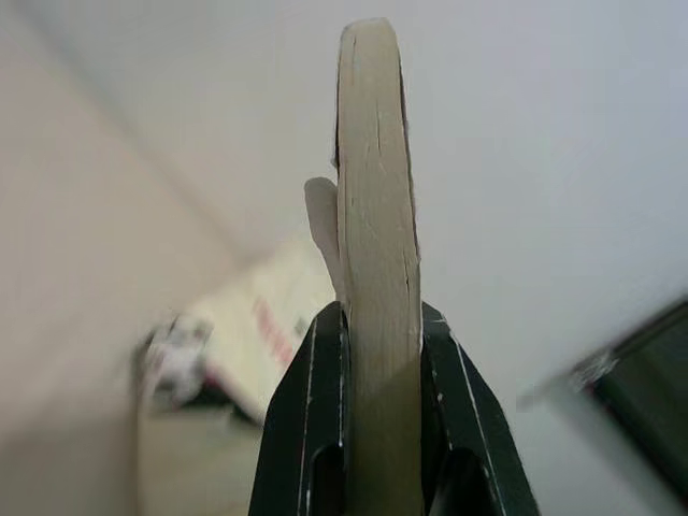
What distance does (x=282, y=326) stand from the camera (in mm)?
643

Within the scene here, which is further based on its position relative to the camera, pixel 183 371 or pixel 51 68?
pixel 51 68

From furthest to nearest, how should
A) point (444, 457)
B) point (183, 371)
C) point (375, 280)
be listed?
1. point (183, 371)
2. point (375, 280)
3. point (444, 457)

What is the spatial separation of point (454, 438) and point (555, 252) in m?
0.841

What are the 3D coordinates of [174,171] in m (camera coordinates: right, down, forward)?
(-0.336, -0.164, 0.852)

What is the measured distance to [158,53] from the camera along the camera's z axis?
817 millimetres

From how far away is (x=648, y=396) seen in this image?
2.653 feet

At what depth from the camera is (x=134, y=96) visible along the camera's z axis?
838mm

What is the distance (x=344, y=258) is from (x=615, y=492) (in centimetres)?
107.1

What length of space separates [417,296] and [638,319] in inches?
36.26

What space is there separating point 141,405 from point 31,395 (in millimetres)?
93

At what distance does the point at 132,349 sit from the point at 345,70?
1.420 ft

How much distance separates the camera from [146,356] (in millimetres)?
459

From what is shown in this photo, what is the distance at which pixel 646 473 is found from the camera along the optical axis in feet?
2.834

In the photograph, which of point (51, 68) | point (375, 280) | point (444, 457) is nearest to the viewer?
point (444, 457)

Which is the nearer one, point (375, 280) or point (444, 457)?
point (444, 457)

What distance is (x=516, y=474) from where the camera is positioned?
61 mm

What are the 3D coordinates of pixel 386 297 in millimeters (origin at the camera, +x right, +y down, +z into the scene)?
(8, 8, 84)

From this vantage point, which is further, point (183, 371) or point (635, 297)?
point (635, 297)

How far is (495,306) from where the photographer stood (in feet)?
2.755

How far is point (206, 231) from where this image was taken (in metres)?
0.798

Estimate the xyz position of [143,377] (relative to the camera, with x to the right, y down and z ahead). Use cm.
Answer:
(-20.5, 12.3, 43.9)

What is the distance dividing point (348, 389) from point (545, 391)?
2.986ft
